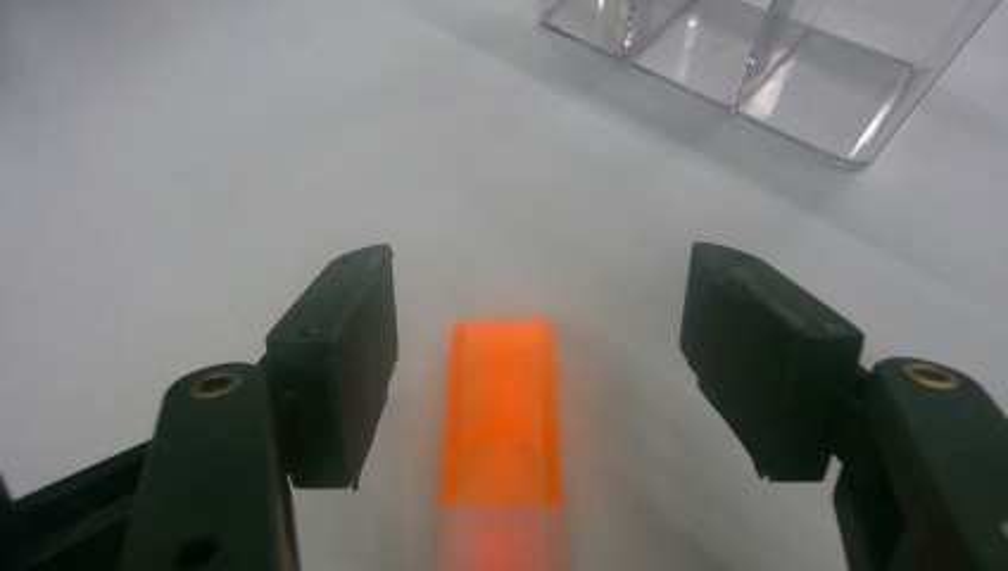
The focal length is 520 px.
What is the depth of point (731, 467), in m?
0.12
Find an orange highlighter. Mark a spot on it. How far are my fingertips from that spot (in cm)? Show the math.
Where the fingertips would meet: pixel (544, 315), depth ≈ 11.2 cm
Orange highlighter: pixel (502, 491), depth ≈ 9.9 cm
Ahead = object depth - fingertip depth = 9.9 - 11.2 = -1.3 cm
Right of the fingertips ≈ -0.9 cm
Down from the fingertips ≈ 3.3 cm
Straight-line distance = √(ahead² + right² + down²) = √((-1.3)² + (-0.9)² + 3.3²) = 3.7 cm
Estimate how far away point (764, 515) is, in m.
0.11
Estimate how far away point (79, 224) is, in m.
0.16
